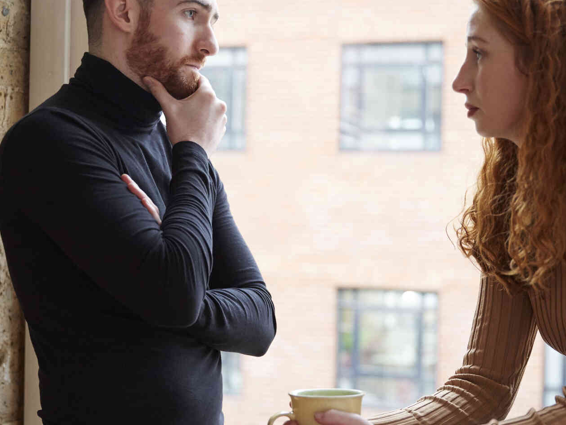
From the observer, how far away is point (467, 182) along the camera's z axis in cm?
709

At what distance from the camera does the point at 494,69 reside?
124 centimetres

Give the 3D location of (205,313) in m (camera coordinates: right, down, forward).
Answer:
(-0.13, 0.17, 1.34)

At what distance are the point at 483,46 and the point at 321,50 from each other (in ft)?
27.0

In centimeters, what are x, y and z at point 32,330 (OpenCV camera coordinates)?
(-42, 20, 138)

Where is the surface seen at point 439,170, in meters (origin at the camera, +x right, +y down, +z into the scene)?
(1.74, -0.46, 9.00)

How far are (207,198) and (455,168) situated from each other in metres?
7.87

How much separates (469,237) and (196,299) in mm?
525

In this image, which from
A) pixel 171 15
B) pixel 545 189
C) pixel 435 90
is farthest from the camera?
pixel 435 90

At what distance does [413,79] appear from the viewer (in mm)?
9287

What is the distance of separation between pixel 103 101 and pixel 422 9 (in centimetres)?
801

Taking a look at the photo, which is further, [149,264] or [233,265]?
[233,265]

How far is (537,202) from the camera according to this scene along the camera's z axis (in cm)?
119

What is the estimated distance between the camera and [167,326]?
49.1 inches

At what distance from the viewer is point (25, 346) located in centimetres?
208

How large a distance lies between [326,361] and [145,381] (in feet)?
26.7

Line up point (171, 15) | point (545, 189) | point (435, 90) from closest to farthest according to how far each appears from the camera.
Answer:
1. point (545, 189)
2. point (171, 15)
3. point (435, 90)

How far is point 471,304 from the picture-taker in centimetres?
875

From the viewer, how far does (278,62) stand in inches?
371

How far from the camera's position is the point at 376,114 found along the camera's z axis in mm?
9402

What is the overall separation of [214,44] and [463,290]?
765cm

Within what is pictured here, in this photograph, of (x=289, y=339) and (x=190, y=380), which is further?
(x=289, y=339)

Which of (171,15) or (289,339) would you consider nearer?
(171,15)
